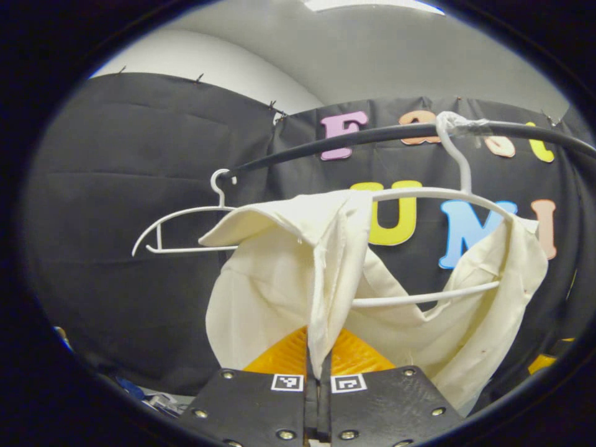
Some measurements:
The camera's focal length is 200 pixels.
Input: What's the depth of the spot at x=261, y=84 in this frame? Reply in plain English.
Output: Somewhere near 145.3 centimetres.
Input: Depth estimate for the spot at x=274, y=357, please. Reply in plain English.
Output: 8.3 centimetres from the camera.
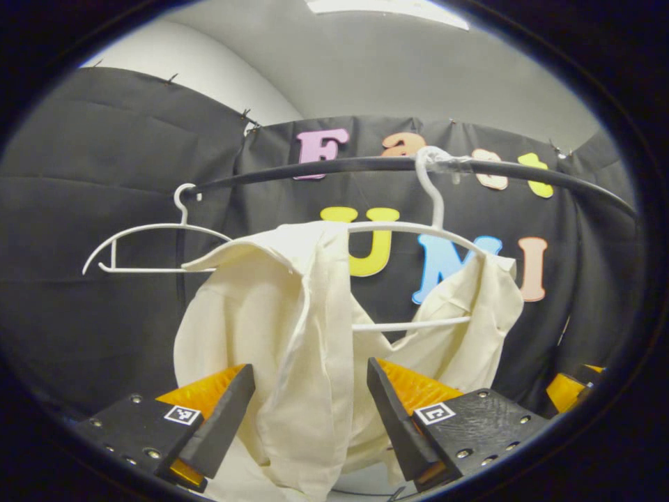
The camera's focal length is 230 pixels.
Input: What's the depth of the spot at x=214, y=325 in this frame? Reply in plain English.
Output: Somewhere near 12.5 centimetres.
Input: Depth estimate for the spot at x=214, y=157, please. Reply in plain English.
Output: 101.5 centimetres from the camera.
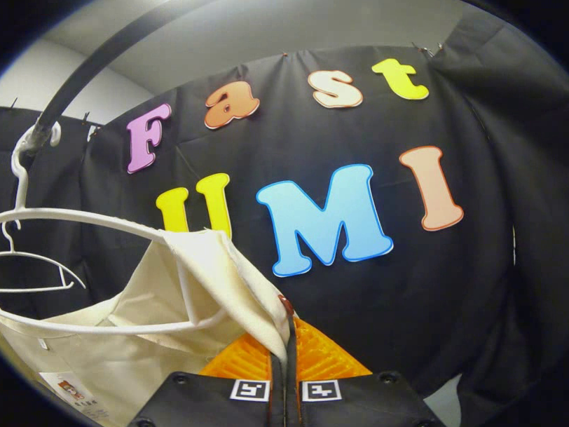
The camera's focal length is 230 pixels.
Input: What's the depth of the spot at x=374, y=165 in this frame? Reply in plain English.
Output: Somewhere near 63.8 centimetres.
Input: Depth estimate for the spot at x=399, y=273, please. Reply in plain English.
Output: 59.2 centimetres from the camera.
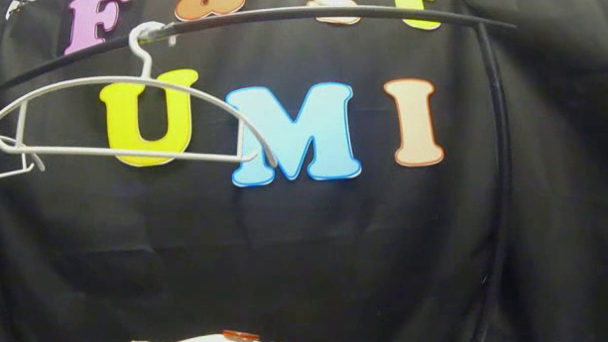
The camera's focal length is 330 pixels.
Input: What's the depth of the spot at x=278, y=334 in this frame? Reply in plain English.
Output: Somewhere near 89.2 centimetres.
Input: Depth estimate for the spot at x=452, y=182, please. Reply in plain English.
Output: 95.2 centimetres from the camera.
